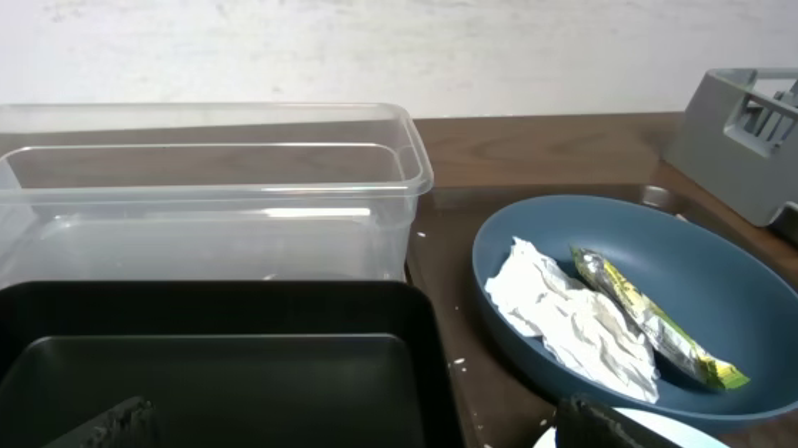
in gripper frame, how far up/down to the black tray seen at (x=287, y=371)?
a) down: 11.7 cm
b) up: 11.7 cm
a
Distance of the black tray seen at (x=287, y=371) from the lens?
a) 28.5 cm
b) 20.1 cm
a
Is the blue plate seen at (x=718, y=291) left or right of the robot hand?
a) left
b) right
b
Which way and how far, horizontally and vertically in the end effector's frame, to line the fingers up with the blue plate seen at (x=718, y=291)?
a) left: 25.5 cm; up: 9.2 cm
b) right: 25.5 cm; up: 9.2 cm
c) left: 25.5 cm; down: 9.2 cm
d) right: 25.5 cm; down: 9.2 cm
d
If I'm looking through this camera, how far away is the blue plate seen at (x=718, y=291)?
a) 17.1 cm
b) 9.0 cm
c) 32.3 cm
c
